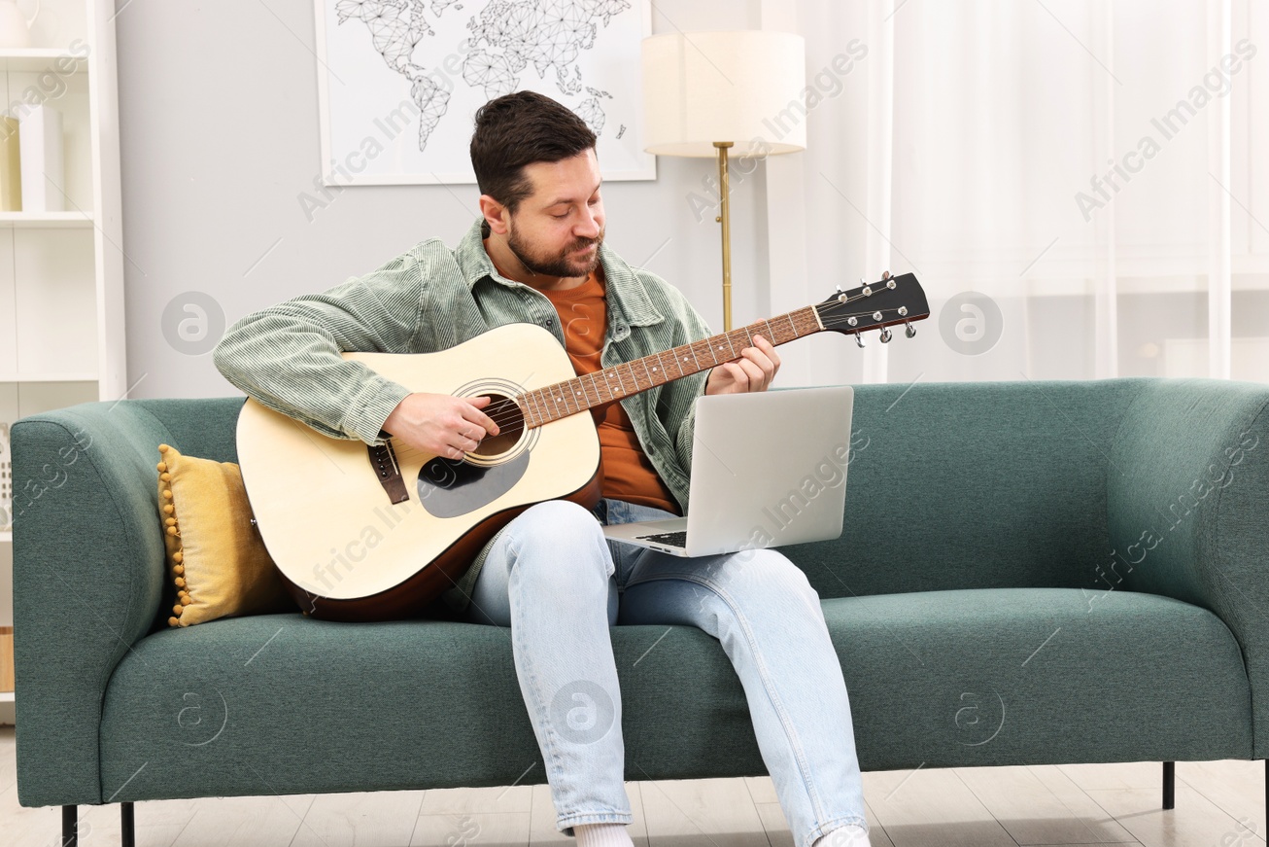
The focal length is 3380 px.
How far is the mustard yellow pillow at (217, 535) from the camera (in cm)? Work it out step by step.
Edges: (172, 447), (173, 627)
True size: about 25.4 cm
Size in the image = sqrt((173 - 172)^2 + (627 - 447)^2) = 180 px
Distance = focal length * true size / size in the image = 3380 * 25.4 / 180 = 477.0 cm
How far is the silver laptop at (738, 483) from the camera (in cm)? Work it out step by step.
Edges: (604, 528), (845, 507)
True size: about 33.4 cm
Size in the image = sqrt((845 - 604)^2 + (528 - 507)^2) = 242 px
Distance = focal length * true size / size in the image = 3380 * 33.4 / 242 = 466.5 cm
